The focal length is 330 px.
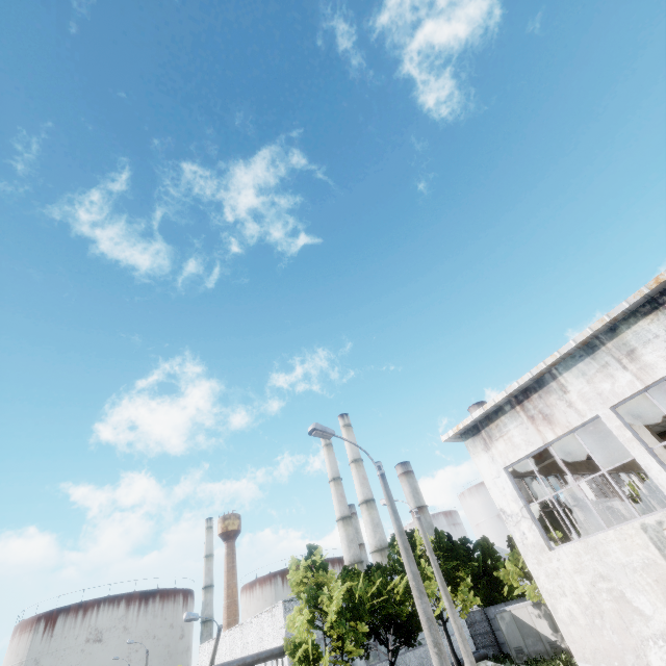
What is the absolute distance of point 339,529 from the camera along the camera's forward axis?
5228 centimetres

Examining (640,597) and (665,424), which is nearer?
(640,597)

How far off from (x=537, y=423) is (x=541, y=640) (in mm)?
27578

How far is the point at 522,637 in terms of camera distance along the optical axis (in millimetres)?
27469

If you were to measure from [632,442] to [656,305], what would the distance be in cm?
391

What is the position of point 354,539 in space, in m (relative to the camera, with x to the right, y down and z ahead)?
(3.27, 31.66, 51.03)

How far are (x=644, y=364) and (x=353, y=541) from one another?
5194 centimetres

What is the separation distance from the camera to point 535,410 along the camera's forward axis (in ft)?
38.1

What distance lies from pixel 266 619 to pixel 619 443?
29.6 m

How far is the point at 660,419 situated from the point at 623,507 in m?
7.59

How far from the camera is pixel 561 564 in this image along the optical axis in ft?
33.2

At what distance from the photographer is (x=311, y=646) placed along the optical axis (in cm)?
1961

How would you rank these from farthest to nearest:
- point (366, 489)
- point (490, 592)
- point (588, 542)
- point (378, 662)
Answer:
1. point (366, 489)
2. point (490, 592)
3. point (378, 662)
4. point (588, 542)

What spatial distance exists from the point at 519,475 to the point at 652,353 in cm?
693

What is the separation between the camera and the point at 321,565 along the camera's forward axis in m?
22.8

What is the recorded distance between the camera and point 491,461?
12594 millimetres

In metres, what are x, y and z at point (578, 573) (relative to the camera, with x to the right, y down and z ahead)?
(7.17, 7.05, 9.74)

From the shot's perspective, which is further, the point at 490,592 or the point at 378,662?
the point at 490,592

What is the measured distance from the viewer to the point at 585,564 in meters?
9.64

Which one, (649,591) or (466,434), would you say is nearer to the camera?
(649,591)

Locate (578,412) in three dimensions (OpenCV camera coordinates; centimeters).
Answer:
(773, 251, 1050)

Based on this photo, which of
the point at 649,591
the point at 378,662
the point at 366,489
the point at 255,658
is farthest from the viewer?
the point at 366,489

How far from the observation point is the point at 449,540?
89.7ft
